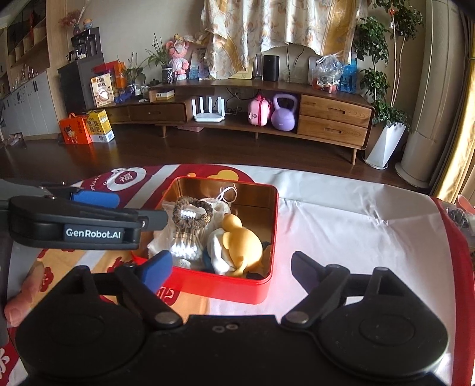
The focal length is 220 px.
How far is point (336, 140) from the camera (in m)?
1.358
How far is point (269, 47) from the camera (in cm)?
125.7
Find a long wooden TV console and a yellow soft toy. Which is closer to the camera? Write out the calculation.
Long wooden TV console: at (340, 118), depth ≈ 125.4 cm
Yellow soft toy: at (241, 241), depth ≈ 26.6 cm
Depths: 26.6 < 125.4
Closer: yellow soft toy
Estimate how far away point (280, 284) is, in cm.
28.5
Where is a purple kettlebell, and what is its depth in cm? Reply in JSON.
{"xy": [282, 119], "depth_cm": 140.5}
